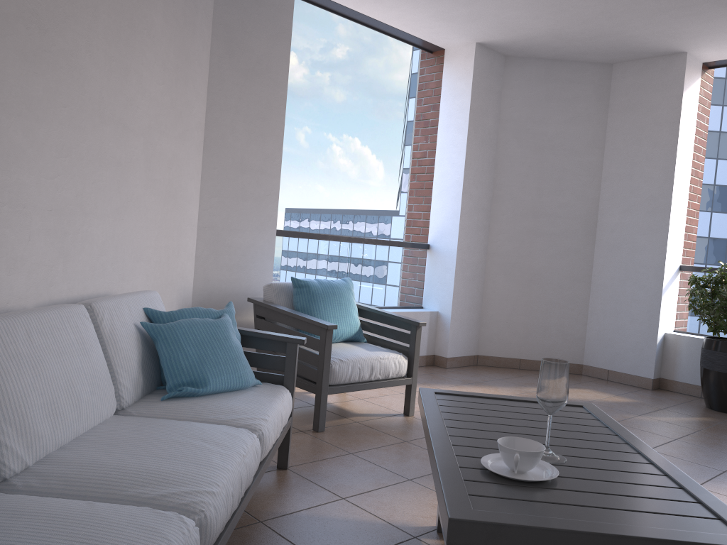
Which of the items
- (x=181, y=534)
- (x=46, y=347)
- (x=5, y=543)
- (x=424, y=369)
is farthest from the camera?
(x=424, y=369)

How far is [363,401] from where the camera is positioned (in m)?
4.21

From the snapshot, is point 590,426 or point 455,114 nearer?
point 590,426

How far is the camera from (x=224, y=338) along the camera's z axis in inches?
100

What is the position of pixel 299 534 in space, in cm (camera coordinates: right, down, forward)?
(-23, 93, 222)

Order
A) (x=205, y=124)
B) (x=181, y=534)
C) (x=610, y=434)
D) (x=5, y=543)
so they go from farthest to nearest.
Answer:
(x=205, y=124) → (x=610, y=434) → (x=181, y=534) → (x=5, y=543)

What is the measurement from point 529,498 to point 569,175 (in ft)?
15.9

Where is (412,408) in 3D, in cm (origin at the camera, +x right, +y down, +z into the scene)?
(30, 85, 393)

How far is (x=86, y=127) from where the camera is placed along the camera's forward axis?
239 cm

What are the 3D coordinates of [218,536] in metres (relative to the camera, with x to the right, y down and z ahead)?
(-0.37, 0.67, 1.60)

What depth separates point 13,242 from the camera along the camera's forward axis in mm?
1986

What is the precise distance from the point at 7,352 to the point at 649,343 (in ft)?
16.9

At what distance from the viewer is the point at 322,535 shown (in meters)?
2.23

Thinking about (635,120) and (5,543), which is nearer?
(5,543)

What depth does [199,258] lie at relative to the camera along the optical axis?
3904 millimetres

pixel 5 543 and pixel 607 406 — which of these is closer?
pixel 5 543

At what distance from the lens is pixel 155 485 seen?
5.11 ft

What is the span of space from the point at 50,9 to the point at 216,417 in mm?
1477

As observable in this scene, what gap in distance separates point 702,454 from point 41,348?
3520 mm

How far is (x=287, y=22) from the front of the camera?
419cm

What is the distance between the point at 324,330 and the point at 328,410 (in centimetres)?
73

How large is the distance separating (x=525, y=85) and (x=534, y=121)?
1.13ft

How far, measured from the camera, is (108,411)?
2.05 meters
